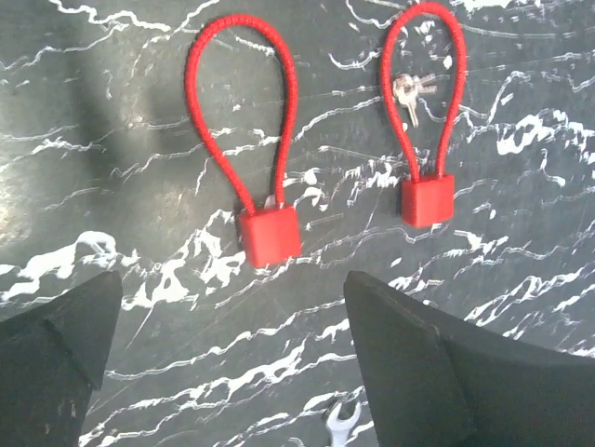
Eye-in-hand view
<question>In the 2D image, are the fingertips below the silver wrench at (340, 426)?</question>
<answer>No.</answer>
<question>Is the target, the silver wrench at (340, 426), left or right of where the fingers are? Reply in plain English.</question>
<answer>Compared with the jaws, the silver wrench at (340, 426) is off to the right.</answer>
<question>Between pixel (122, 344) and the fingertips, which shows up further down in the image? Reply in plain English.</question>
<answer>Pixel (122, 344) is further down in the image.</answer>
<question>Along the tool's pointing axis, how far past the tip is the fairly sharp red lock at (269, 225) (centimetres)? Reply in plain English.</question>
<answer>The fingertips would come level with the fairly sharp red lock at (269, 225) after a forward move of 6.9 centimetres.</answer>
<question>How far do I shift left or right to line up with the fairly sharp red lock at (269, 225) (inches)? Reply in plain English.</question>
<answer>The horizontal offset in the image from the tool tip to the fairly sharp red lock at (269, 225) is 0.8 inches to the right.</answer>
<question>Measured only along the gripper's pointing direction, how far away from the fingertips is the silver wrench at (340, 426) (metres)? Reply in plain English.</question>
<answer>The along-axis distance from the fingertips to the silver wrench at (340, 426) works out to 0.012 metres.</answer>
